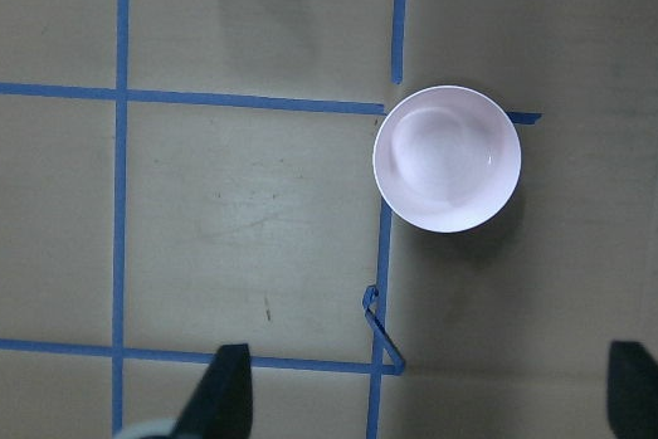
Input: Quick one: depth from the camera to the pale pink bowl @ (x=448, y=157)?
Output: 0.511 metres
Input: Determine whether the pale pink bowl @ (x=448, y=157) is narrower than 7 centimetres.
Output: no
